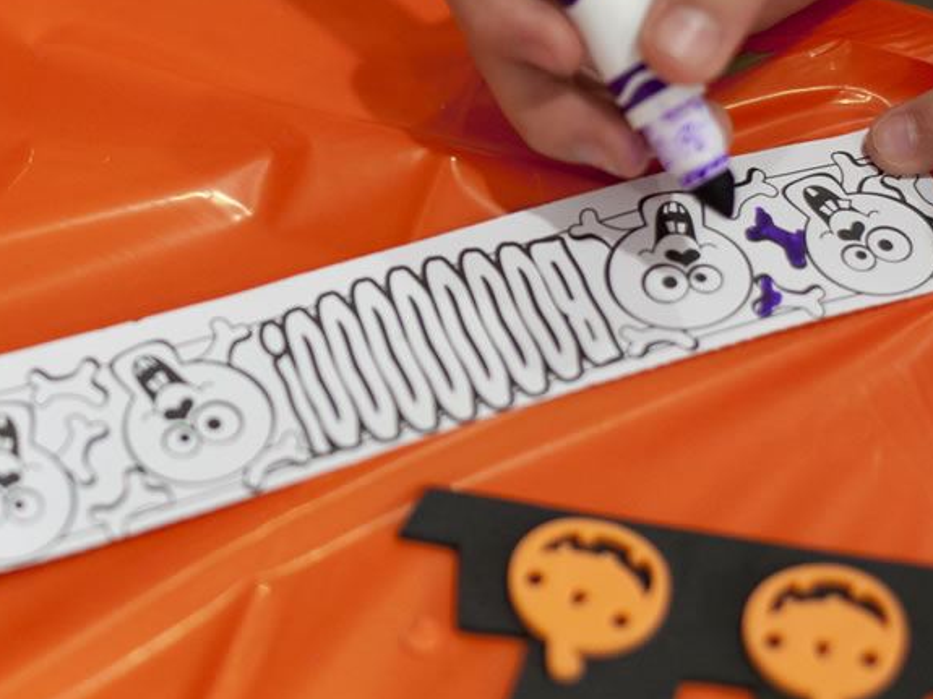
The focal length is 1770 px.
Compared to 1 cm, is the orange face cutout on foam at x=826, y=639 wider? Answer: Yep.
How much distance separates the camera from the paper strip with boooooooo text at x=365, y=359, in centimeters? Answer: 33.2 cm.
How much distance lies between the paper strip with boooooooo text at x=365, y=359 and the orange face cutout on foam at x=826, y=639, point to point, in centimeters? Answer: 9.3 cm.
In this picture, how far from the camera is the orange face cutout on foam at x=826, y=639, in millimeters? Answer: 299 mm.
